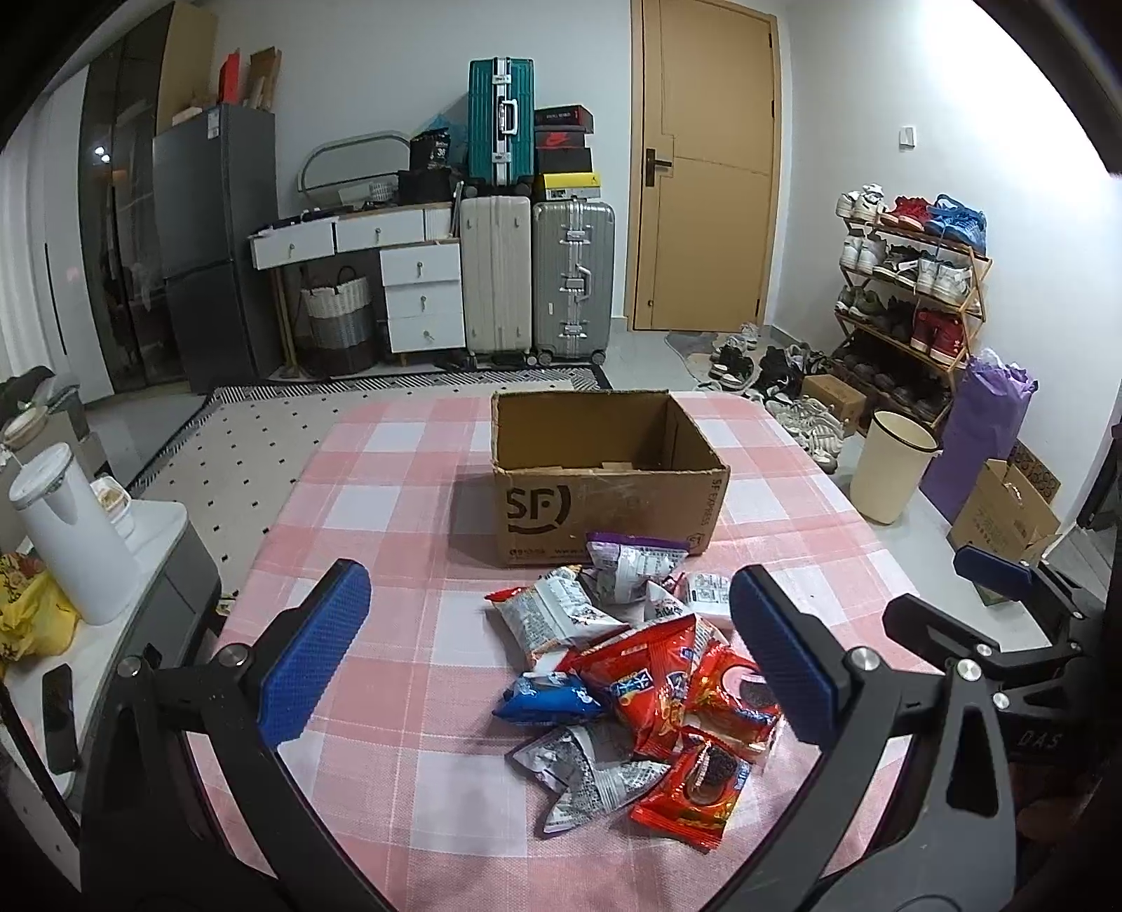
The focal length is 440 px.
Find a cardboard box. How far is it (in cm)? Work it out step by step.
Pixel: (607, 485)
Opposite edges: (495, 480), (728, 470)
Span in pixels = sqrt((728 - 495)**2 + (480 - 470)**2) = 233 px
Real span ~ 25.2 cm
Depth = focal length * real span / span in pixels = 440 * 25.2 / 233 = 47.6 cm
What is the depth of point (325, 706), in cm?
32.5
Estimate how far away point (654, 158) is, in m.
2.757
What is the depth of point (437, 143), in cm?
206.6
